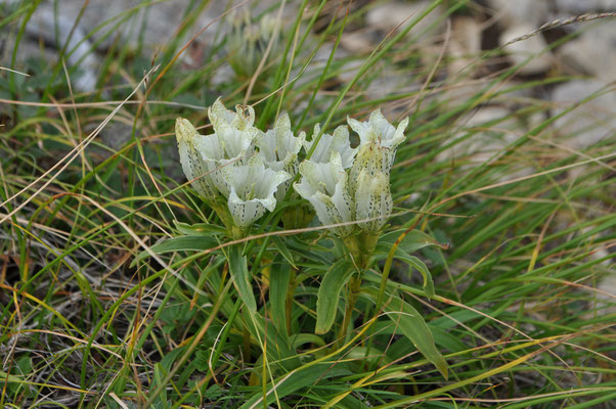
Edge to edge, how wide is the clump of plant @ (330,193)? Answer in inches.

3.8 inches

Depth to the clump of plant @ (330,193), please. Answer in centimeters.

37.2 centimeters

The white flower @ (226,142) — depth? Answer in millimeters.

374 millimeters

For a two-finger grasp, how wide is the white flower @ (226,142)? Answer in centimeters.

2.2 centimeters

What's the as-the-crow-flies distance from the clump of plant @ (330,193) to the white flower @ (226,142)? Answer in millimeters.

46 millimeters

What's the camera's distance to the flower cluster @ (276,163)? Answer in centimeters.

37.5 centimeters

